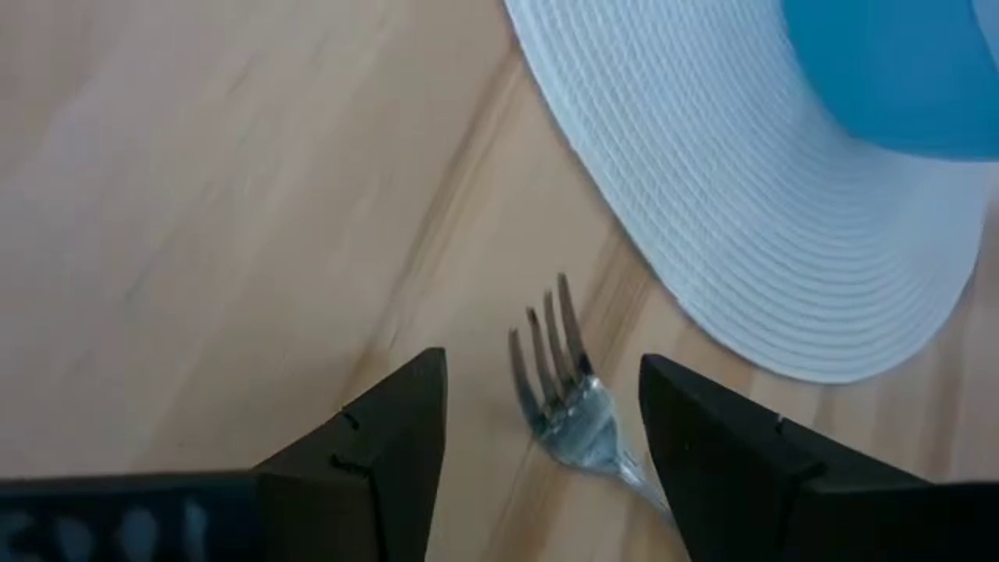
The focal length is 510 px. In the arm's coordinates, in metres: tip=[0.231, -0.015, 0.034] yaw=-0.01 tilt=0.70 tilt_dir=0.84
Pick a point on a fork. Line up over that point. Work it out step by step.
Fork: at (558, 392)
Spot straight below the gripper: (477, 376)
Gap right in the picture ≈ 0.027 m
Gap up in the picture ≈ -0.005 m
Picture right, in the arm's axes = (cos(yaw), sin(yaw)) = (cos(-0.01), sin(-0.01)) = (1.000, -0.010)
Picture up, in the arm's axes = (-sin(yaw), cos(yaw)) = (0.010, 1.000)
Move = gap right × picture right + gap up × picture up = 0.027 × (1.000, -0.010) + (-0.005) × (0.010, 1.000) = (0.027, -0.005) m
Target = tip + move = (0.231, -0.015) + (0.027, -0.005) = (0.258, -0.020) m
Distance to move = √(0.027² + (-0.005)²) = 0.027 m
Lined up before the move (within 0.02 m)? 0.027 ≥ 0.02, so no
